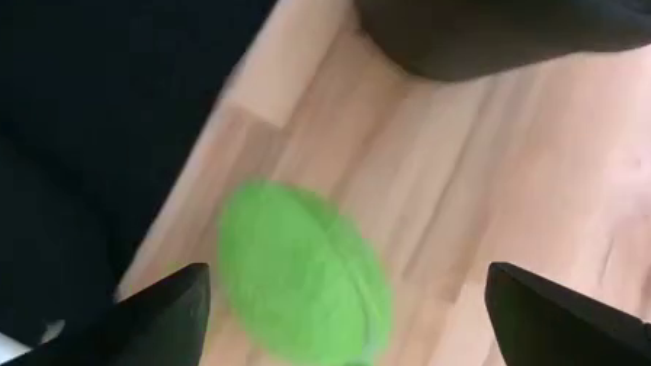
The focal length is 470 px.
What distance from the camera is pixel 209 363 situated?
0.553 feet

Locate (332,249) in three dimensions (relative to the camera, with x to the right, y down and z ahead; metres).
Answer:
(0.002, 0.020, 0.143)

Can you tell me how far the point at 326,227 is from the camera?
146 millimetres

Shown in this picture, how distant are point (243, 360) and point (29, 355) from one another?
0.12 meters

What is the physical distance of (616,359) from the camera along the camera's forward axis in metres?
0.07

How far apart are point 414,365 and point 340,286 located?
0.07 metres

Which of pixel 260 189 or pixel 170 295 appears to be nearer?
pixel 170 295

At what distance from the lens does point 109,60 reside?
169 millimetres

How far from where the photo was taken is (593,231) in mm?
221

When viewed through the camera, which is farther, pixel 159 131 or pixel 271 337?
pixel 159 131

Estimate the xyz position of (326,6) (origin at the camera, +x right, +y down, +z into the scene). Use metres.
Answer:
(0.000, -0.072, 0.198)

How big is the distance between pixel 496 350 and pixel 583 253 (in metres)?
0.06

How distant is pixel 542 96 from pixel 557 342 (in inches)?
6.50

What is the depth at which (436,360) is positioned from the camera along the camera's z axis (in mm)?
192

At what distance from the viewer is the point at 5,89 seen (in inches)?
6.19

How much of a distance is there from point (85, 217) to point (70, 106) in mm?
40

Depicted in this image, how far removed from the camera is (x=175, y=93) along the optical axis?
0.572 ft

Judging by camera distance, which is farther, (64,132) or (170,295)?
(64,132)

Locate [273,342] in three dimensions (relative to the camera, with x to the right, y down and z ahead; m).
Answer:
(-0.016, 0.050, 0.146)

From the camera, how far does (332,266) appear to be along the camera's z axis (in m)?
0.14

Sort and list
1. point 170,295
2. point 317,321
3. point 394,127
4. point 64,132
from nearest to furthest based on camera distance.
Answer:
point 170,295
point 317,321
point 64,132
point 394,127

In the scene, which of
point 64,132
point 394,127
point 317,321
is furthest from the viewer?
point 394,127

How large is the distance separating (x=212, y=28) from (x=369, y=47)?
64 millimetres
